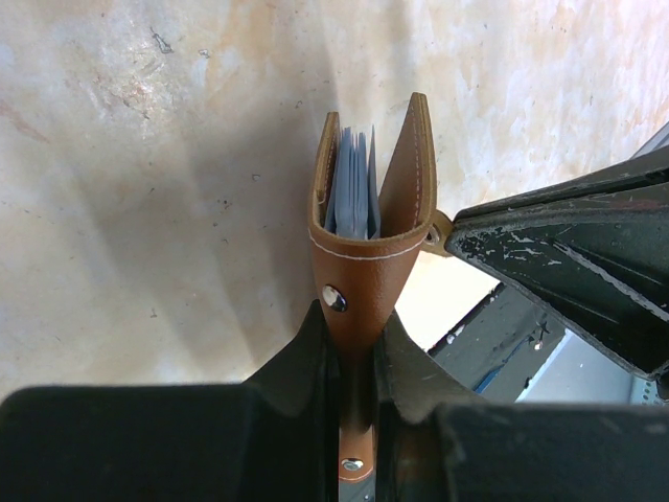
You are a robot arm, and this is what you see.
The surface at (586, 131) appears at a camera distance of 33.0 centimeters.
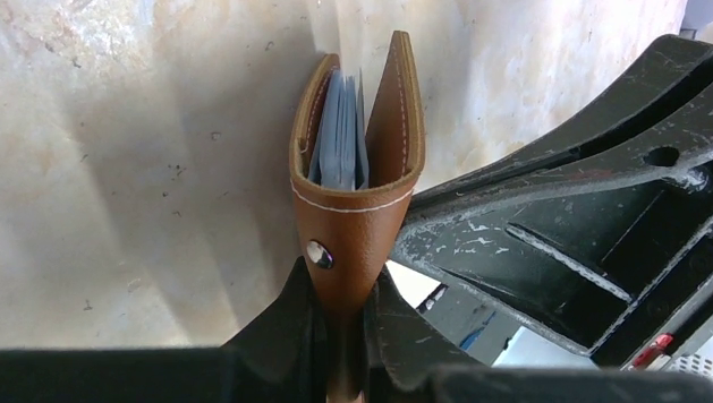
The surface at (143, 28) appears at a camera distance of 10.7 centimeters.
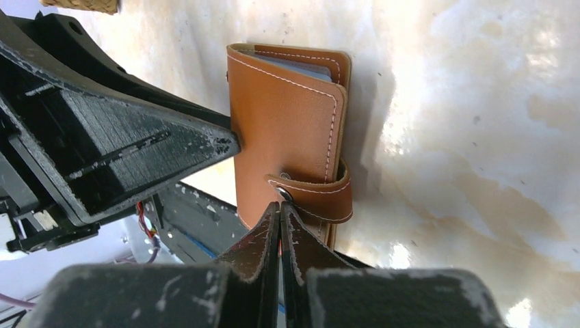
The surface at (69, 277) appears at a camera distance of 3.3 centimeters.
